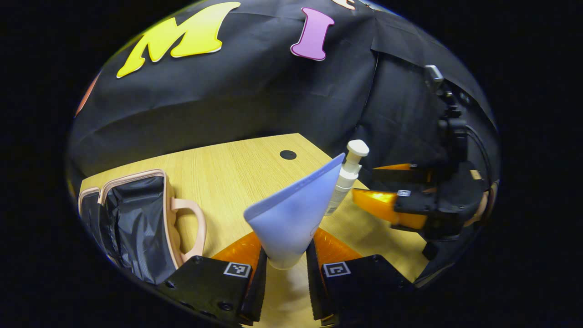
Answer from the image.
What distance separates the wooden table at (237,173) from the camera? Around 34.1 centimeters.
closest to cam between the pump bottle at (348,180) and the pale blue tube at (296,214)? The pale blue tube is nearer.
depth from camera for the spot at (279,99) Maybe 40.6 centimeters.
